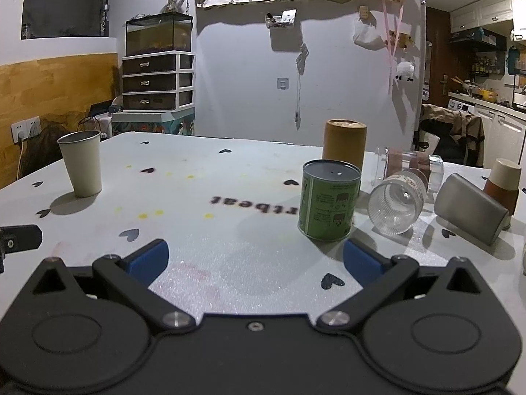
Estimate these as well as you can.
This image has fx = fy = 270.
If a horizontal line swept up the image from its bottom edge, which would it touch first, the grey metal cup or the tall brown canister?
The grey metal cup.
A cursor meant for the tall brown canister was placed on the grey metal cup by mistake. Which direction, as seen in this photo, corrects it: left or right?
Left.
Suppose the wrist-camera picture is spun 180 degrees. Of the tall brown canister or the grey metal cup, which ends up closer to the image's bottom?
The tall brown canister.
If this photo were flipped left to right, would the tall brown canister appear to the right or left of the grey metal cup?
Right.
